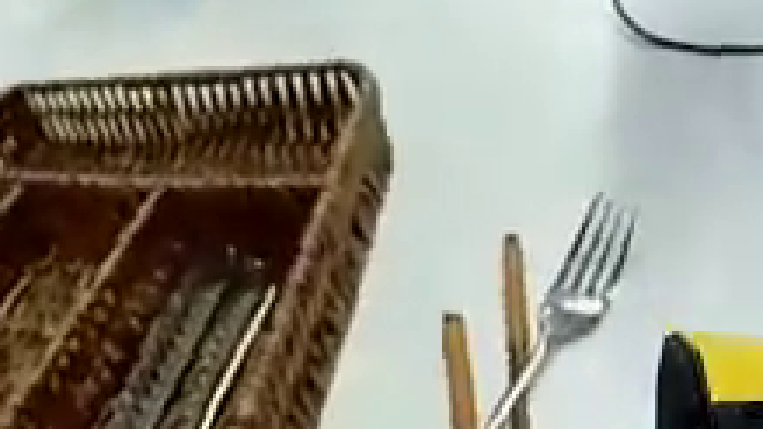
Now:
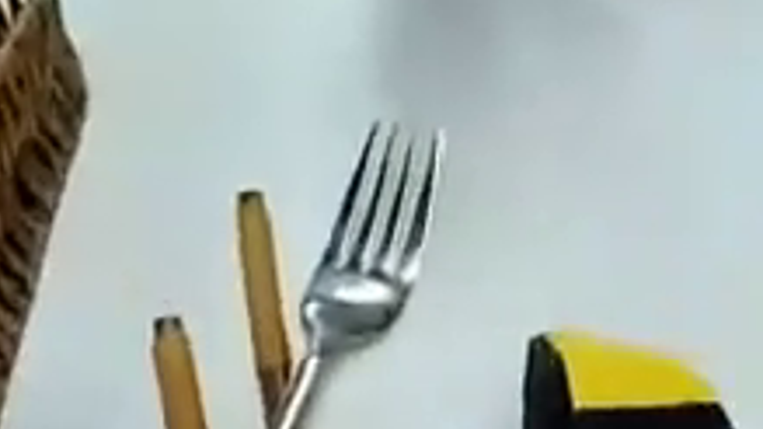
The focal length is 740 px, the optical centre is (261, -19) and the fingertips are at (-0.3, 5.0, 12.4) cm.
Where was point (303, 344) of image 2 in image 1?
[538, 335]
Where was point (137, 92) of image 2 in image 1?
[428, 151]
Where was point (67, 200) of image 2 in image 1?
[380, 231]
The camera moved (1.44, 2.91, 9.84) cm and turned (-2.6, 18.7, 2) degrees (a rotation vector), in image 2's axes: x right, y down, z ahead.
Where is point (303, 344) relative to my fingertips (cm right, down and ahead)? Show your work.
Same point in image 1: (538, 335)
Lens distortion: too large to triangulate
Estimated depth ≈ 16.1 cm
Right of the camera ≈ 1.0 cm
Down from the camera ≈ 8.6 cm
Offset = (right, down, depth) − fingertips = (1.0, 8.6, 16.1) − (-0.3, 5.0, 12.4) = (1.3, 3.6, 3.7) cm
Between the fingers? no
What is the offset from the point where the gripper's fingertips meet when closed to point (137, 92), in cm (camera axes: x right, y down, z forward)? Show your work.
Same point in image 1: (428, 151)
Lens distortion: too large to triangulate
Estimated depth ≈ 27.5 cm
Right of the camera = (x − centre x) × depth / focal length = (137 − 261) × 27.5 / 740 = -4.6 cm
Down from the camera = (y − centre y) × depth / focal length = (92 − (-19)) × 27.5 / 740 = 4.1 cm
Offset = (right, down, depth) − fingertips = (-4.6, 4.1, 27.5) − (-0.3, 5.0, 12.4) = (-4.3, -0.9, 15.1) cm
Between the fingers? no
